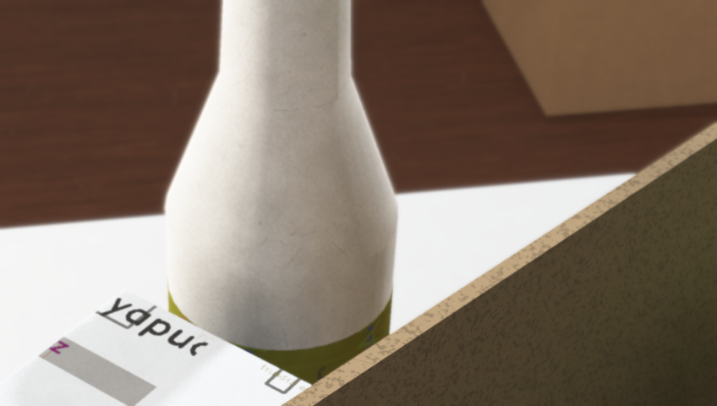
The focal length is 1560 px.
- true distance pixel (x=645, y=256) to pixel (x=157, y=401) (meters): 0.123
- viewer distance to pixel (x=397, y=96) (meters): 1.852
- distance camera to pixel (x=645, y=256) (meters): 0.380
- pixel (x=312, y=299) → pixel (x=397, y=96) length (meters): 1.477
